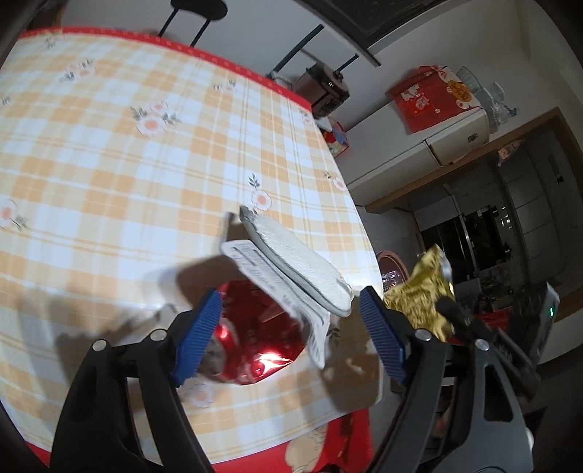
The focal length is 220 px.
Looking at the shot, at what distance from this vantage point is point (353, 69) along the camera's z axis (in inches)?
46.84

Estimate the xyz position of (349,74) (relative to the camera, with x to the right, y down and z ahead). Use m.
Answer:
(0.397, -1.106, 1.232)

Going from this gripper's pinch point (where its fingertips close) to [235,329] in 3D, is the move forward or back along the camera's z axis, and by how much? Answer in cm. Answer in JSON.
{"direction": "forward", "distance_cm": 2.7}

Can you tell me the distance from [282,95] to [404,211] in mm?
3015

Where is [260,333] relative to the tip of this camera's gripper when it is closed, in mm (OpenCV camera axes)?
(-26, 50, 46)

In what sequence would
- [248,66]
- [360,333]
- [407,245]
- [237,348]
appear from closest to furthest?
[237,348], [360,333], [248,66], [407,245]

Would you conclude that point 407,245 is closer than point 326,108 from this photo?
No

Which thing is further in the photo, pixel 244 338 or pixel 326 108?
pixel 326 108

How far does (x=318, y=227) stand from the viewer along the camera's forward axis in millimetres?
334

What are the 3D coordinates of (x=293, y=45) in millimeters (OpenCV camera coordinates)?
(9, -1091, 963)

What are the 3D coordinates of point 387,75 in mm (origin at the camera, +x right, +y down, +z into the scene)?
(707, -1172, 1242)

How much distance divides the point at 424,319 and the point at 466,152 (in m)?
1.769

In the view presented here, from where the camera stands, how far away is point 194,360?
0.241 ft

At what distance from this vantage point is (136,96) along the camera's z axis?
204 mm

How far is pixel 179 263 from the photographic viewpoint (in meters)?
0.193

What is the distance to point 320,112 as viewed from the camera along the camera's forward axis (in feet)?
3.612

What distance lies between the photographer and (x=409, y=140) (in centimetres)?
126.6

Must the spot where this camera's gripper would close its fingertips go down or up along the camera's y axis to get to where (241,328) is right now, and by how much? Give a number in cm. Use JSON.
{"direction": "down", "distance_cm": 4.0}

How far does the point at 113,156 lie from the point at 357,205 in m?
2.020

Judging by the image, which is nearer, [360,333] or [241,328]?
[241,328]

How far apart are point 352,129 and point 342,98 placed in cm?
66.5

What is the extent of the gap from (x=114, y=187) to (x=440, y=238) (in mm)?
3433

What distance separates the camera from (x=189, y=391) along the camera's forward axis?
0.150 m

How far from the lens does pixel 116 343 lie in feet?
0.417

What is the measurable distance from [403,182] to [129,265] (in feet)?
6.310

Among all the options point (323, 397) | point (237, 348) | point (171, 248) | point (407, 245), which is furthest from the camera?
point (407, 245)

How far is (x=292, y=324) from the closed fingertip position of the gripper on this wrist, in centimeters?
7.9
